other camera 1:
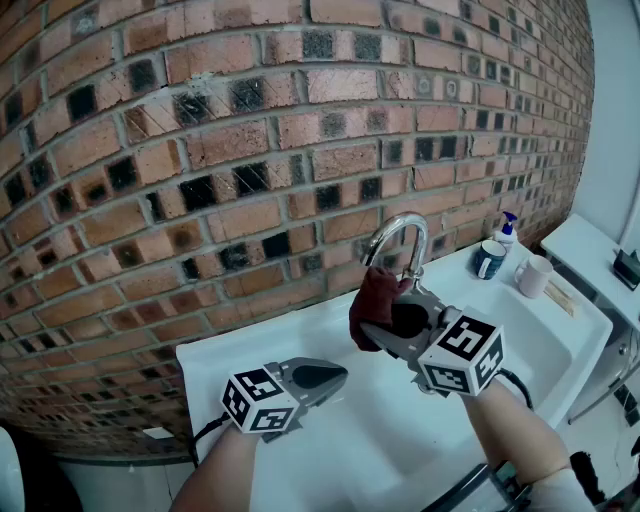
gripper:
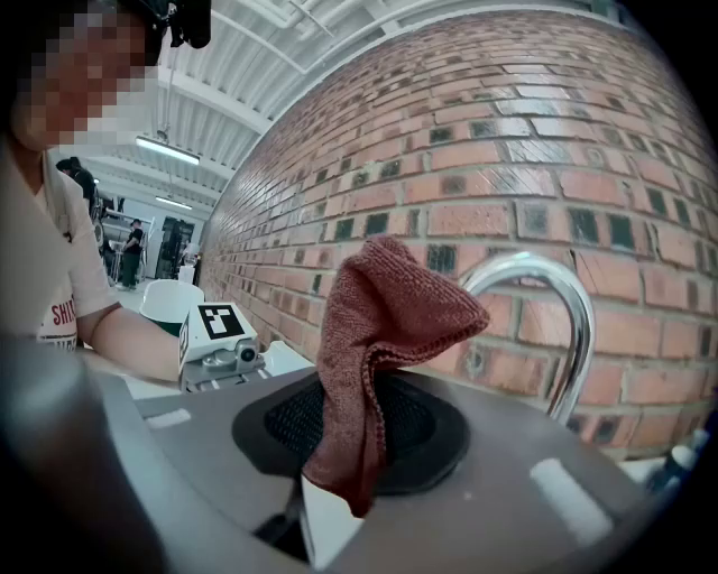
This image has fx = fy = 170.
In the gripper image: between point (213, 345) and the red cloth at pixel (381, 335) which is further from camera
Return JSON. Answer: {"value": "point (213, 345)"}
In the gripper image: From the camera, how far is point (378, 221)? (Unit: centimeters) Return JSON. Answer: {"value_cm": 29.4}
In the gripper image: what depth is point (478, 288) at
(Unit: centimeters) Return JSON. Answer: {"value_cm": 11.8}
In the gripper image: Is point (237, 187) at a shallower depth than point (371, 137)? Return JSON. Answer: {"value": false}
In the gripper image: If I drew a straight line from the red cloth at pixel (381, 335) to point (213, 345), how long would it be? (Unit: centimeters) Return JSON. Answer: {"value_cm": 19.1}
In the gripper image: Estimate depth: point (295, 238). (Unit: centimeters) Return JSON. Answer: {"value_cm": 45.5}
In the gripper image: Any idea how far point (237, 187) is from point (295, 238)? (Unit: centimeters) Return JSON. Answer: {"value_cm": 169.8}
